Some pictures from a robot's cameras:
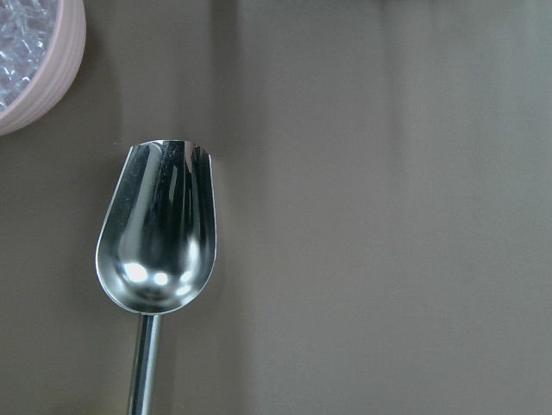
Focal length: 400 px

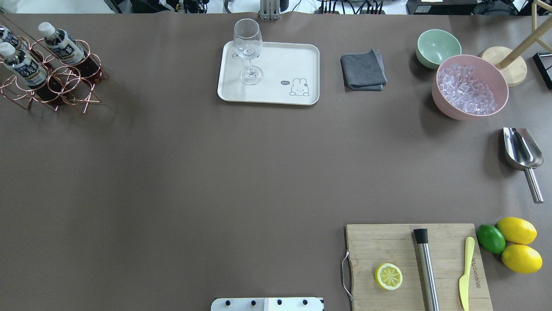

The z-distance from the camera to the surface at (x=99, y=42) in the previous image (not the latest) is 36 cm.
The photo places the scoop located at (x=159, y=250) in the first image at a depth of 33 cm.
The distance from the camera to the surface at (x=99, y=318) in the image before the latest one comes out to 37 cm.
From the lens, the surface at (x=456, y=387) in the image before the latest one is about 36 cm away.
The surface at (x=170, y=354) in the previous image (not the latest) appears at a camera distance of 37 cm.
